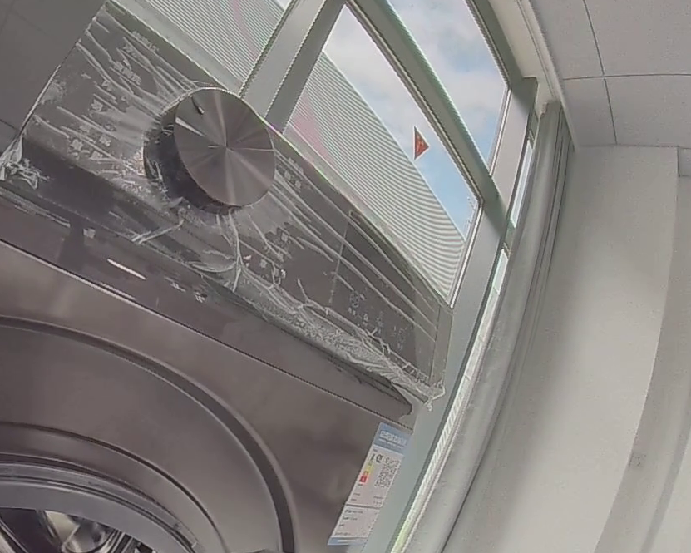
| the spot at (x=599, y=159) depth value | 260.9 cm. |
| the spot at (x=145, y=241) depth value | 17.3 cm. |
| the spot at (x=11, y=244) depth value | 13.2 cm. |
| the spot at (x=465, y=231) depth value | 225.8 cm. |
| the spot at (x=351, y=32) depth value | 137.0 cm. |
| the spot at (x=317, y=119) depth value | 131.3 cm. |
